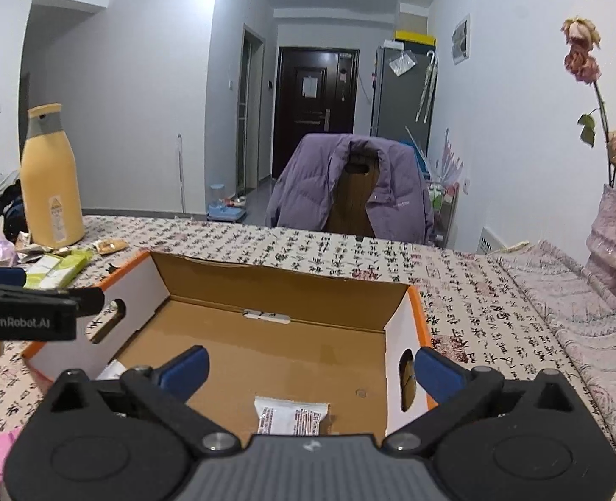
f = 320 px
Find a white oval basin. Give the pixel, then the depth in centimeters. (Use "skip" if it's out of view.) skip
Out of the point at [95, 87] and the point at [263, 127], which is closer in? The point at [95, 87].
Where in the image can you see a white snack pack? (Use "skip" if it's out of view.) [293, 418]
distance from the point at [414, 408] to the point at [249, 113], in centimeters? 392.2 cm.
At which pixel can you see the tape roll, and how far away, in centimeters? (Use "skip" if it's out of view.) skip
Please identify which of the table at [482, 299] and the point at [248, 265] is nearest the camera. (Use "skip" if it's out of view.) The point at [248, 265].
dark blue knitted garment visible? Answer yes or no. No.
